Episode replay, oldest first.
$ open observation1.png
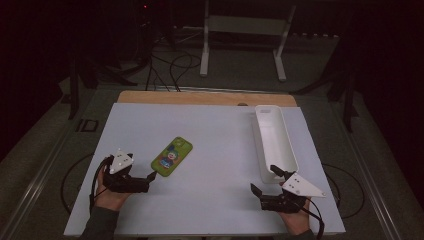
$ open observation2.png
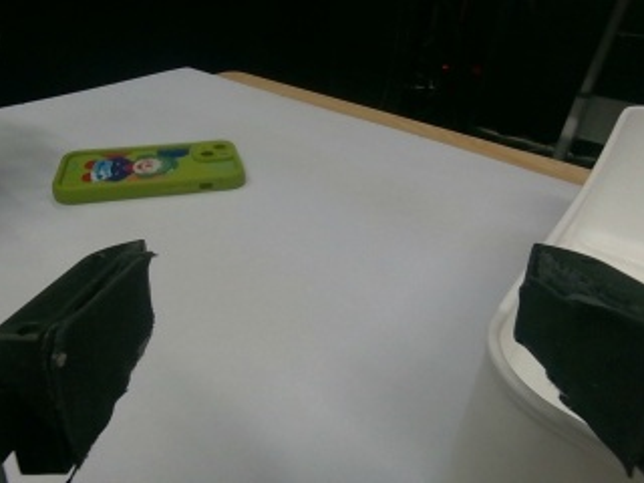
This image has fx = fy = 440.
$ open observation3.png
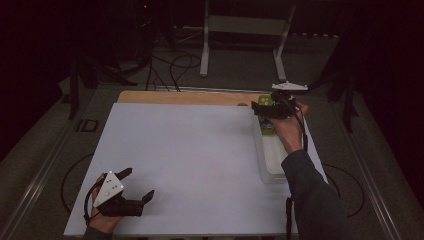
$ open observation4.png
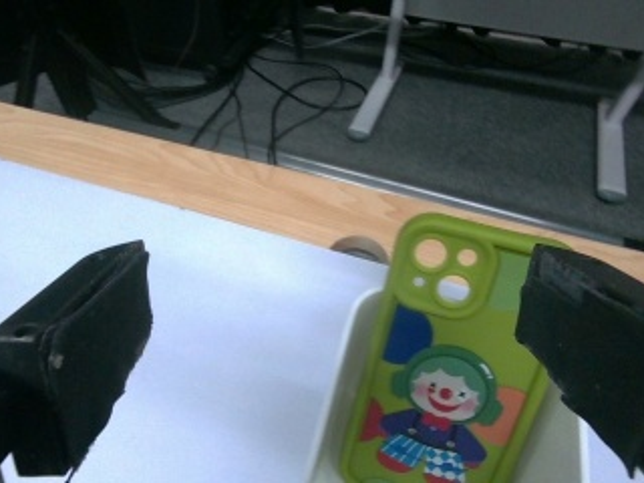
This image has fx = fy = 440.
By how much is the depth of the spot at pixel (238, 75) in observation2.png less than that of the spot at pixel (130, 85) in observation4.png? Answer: 698 mm
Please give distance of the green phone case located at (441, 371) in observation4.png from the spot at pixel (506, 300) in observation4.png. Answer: 43 mm
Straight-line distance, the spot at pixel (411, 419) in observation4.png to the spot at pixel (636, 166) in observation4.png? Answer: 1573 mm
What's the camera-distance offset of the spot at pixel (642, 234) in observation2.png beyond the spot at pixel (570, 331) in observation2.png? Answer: 234 mm
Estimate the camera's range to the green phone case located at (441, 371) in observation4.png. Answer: 202 mm
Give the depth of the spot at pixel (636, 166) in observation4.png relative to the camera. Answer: 1434 mm
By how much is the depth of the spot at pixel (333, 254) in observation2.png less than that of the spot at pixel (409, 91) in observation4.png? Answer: 1354 mm
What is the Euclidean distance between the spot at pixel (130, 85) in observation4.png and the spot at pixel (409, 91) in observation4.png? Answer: 991 mm
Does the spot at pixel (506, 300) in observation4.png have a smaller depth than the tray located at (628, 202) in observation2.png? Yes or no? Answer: Yes
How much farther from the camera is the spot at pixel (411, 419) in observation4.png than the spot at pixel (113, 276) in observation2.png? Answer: 138 mm
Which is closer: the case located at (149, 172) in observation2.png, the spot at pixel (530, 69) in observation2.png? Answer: The case located at (149, 172) in observation2.png
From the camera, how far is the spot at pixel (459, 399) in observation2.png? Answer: 211 mm
